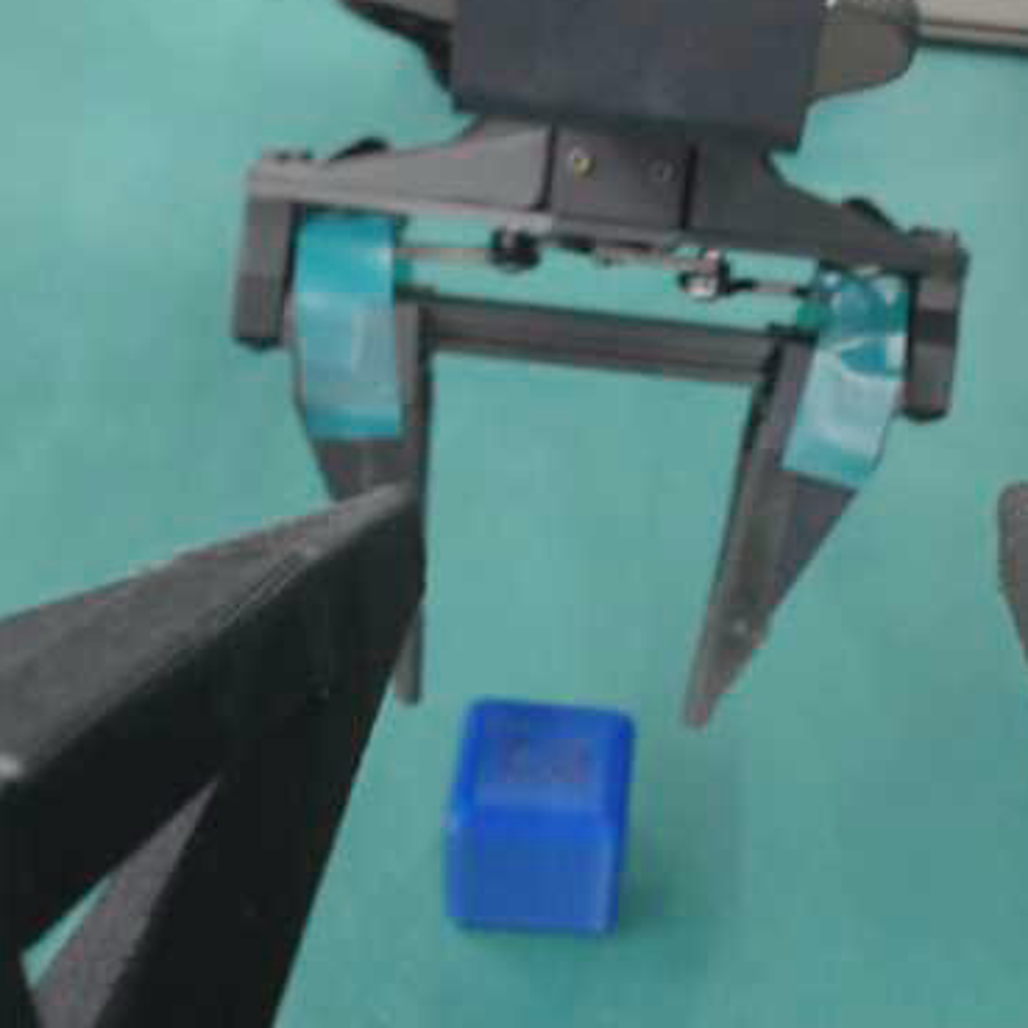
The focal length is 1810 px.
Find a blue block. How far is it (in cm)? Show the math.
Position in the image: (536, 812)
Edge pixels: (530, 932), (546, 704)
Size in the image = sqrt((546 - 530)^2 + (932 - 704)^2) = 229 px
Actual size ≈ 5.2 cm
Depth = focal length * actual size / size in the image = 1810 * 5.2 / 229 = 41.1 cm
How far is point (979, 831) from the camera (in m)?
0.451
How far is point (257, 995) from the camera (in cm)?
12.5
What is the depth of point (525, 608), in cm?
49.1
